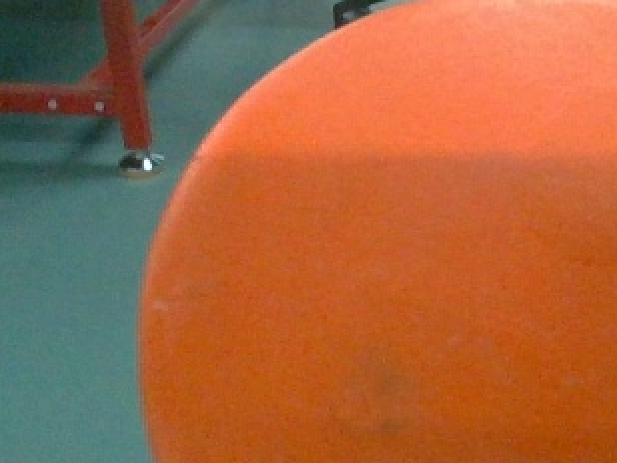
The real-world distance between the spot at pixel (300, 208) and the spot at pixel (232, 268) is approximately 0.8 cm.
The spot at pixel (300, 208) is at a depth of 7.2 cm.
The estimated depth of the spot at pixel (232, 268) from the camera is 7.1 cm.
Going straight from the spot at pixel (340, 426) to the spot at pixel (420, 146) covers 2.6 cm.
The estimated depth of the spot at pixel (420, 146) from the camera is 7.3 cm.
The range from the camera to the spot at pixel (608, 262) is 6.6 cm.
